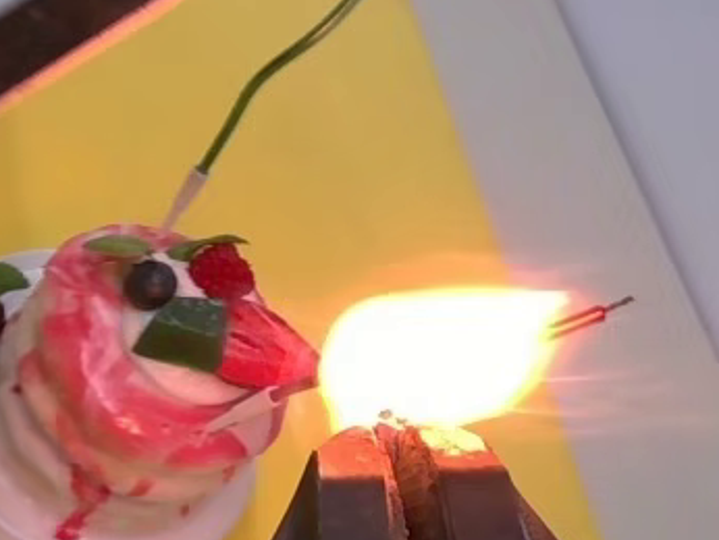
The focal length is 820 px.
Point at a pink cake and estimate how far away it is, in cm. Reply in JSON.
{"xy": [125, 368], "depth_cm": 22.1}
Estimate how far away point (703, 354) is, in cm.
67.1
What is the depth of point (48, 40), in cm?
13.2
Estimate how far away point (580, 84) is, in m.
0.79
